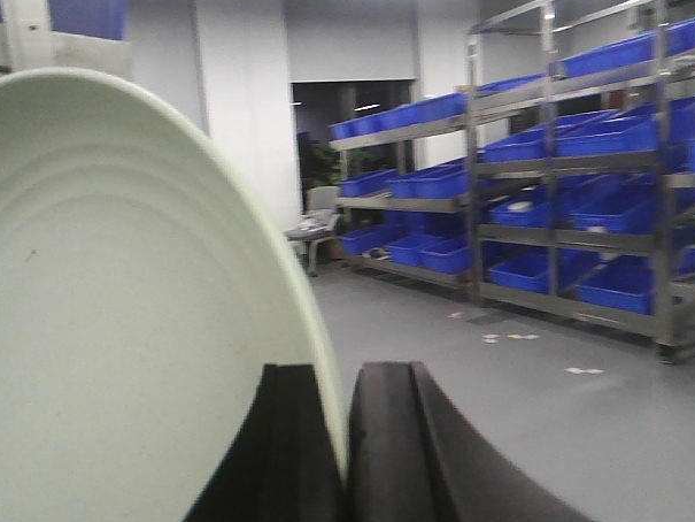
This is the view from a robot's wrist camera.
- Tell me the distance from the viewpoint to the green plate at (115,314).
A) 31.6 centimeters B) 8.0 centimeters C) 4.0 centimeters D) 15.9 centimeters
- D
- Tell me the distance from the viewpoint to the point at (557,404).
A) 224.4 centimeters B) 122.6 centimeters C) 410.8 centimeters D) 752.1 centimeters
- A
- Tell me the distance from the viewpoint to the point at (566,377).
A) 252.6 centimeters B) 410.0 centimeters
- A
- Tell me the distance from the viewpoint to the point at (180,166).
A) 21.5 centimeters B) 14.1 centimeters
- B
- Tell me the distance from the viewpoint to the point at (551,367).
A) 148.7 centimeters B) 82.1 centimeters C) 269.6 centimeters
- C
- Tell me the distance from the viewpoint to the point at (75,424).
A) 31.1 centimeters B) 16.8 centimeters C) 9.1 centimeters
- B
